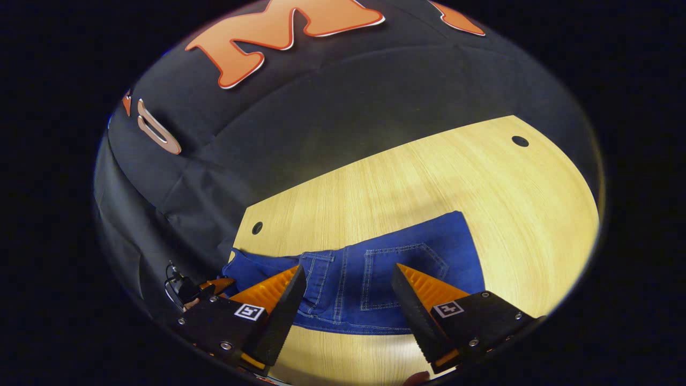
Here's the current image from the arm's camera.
Where along the depth axis is the wooden table located at [429, 177], counting from the camera?
a. 34.0 cm b. 23.7 cm
Answer: a. 34.0 cm
Distance of the spot at pixel [369, 312] from the lens?
a. 18.0 cm b. 9.4 cm
Answer: a. 18.0 cm
distance camera the spot at pixel [239, 163]
a. 44.9 cm b. 25.6 cm
Answer: a. 44.9 cm
Checking: how far is the spot at pixel [223, 253] from my camera right now?
a. 62.4 cm b. 37.0 cm c. 105.4 cm d. 21.9 cm
Answer: a. 62.4 cm
What's the range from the camera to the spot at pixel [355, 240]?
a. 72.1 cm b. 157.1 cm c. 33.0 cm d. 15.2 cm
Answer: c. 33.0 cm
For this image, determine the depth of the spot at pixel [341, 267].
a. 47.1 cm b. 25.4 cm
Answer: b. 25.4 cm
What's the depth of the spot at pixel [486, 190] in this frame?
a. 25.2 cm b. 9.6 cm c. 15.5 cm
Answer: a. 25.2 cm
In this picture, how far from the camera is the spot at pixel [278, 78]?
a. 25.0 cm b. 41.9 cm
Answer: a. 25.0 cm
